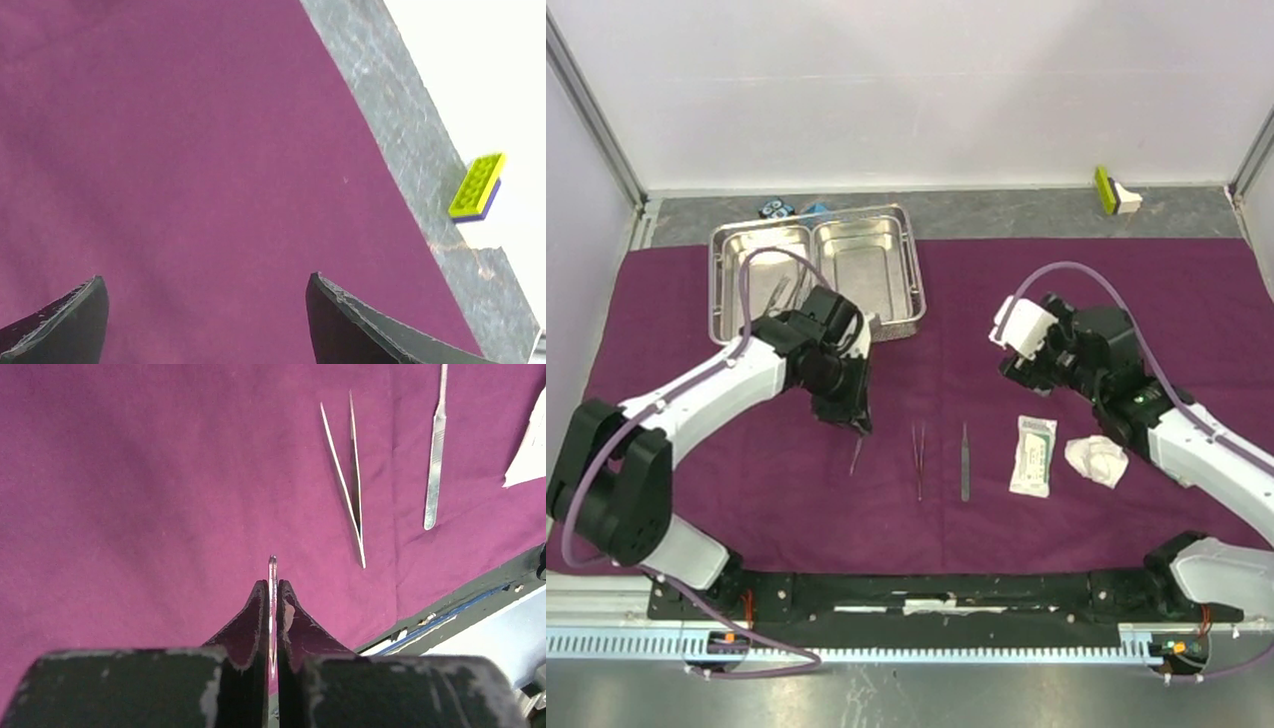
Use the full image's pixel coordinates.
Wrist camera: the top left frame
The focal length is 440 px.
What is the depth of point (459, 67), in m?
0.47
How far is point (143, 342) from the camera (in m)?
0.28
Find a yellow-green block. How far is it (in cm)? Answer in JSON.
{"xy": [477, 184], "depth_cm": 47.9}
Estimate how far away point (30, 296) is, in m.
0.24
